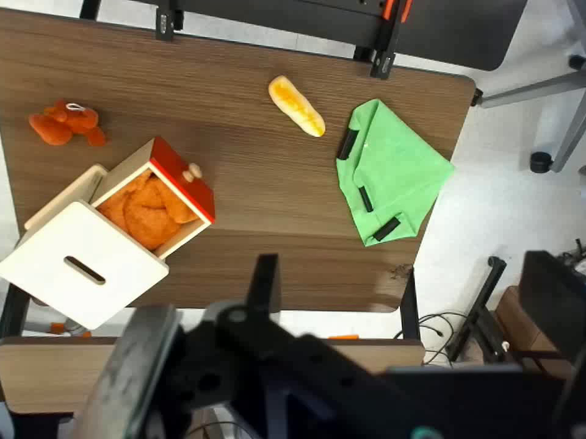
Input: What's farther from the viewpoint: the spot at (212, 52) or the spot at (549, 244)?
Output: The spot at (549, 244)
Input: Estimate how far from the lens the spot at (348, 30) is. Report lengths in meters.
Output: Around 0.570 metres
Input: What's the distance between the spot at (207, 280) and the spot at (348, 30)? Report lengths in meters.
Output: Around 0.453 metres
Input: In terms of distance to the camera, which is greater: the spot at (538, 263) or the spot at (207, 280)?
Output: The spot at (207, 280)
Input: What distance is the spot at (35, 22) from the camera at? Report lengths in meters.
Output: Around 0.552 metres
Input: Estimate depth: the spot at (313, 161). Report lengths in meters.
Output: Around 0.666 metres
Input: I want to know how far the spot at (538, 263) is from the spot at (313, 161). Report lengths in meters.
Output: Around 0.532 metres
